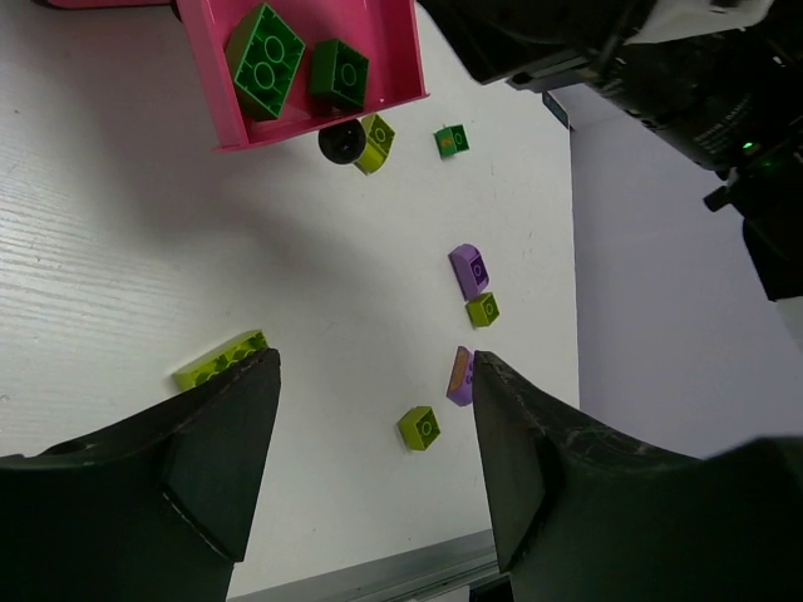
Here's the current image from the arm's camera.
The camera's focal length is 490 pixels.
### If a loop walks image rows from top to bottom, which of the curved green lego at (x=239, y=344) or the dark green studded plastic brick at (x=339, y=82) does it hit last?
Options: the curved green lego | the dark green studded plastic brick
the curved green lego

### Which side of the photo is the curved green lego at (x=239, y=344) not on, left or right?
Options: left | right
right

